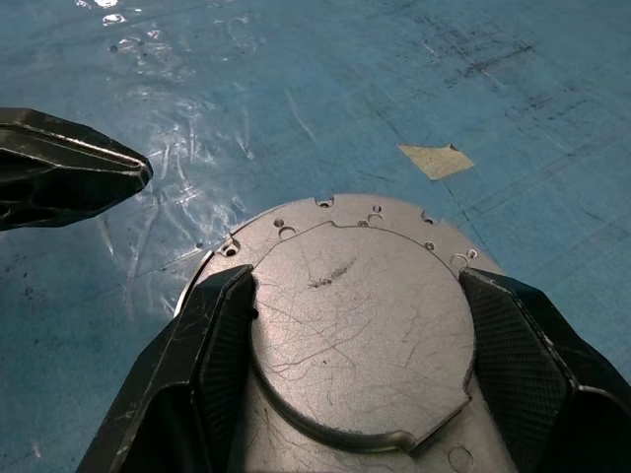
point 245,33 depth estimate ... 10.0 in.
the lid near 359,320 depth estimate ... 3.6 in.
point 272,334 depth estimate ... 3.6 in.
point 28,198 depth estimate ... 3.6 in.
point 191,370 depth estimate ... 2.5 in.
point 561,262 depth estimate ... 6.0 in.
